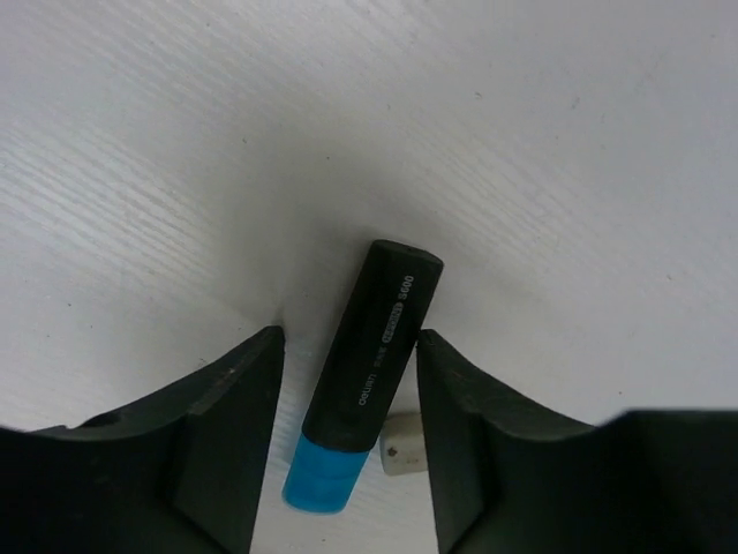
**Question:** Let me know how far beyond the spot at pixel 129,196 the spot at pixel 269,524 sits along the viewing direction.
**Answer:** 6.5 centimeters.

**Question:** Let me know how far beyond the spot at pixel 605,149 the spot at pixel 698,253 sits along the viewing direction.
**Answer:** 2.2 centimeters.

**Question:** What's the range from the camera to the spot at pixel 667,328?
**Answer:** 17.4 centimeters.

**Question:** Find the distance between the spot at pixel 712,368 and the camera.
**Answer:** 18.7 centimeters.

**Question:** Where along the depth axis is the spot at pixel 601,411, counting from the camera?
**Answer:** 18.8 centimeters.

**Question:** The spot at pixel 269,524 to the spot at pixel 129,196, how far?
**Answer:** 14.3 centimeters.

